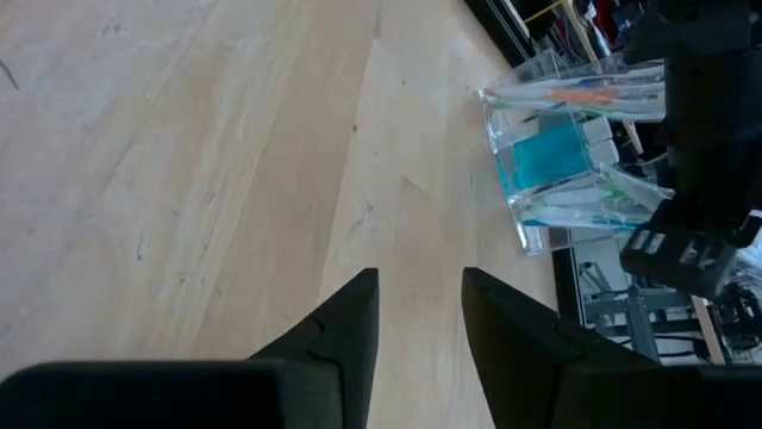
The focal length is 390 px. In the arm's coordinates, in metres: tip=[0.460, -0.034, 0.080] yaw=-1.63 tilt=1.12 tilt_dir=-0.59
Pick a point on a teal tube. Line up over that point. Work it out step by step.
Teal tube: at (550, 153)
Where the gripper would land: (269, 330)
Error right in the picture ≈ 0.239 m
Error up in the picture ≈ 0.205 m
Picture right, in the arm's axes = (cos(yaw), sin(yaw)) = (cos(-1.63), sin(-1.63)) = (-0.059, -0.998)
Picture up, in the arm's axes = (-sin(yaw), cos(yaw)) = (0.998, -0.059)
Move = error right × picture right + error up × picture up = 0.239 × (-0.059, -0.998) + 0.205 × (0.998, -0.059) = (0.190, -0.251) m
Goal = tip + move = (0.460, -0.034) + (0.190, -0.251) = (0.650, -0.285) m
Length of the move = √(0.190² + (-0.251)²) = 0.315 m
Lined up already (within 0.02 m)? 0.315 ≥ 0.02, so no
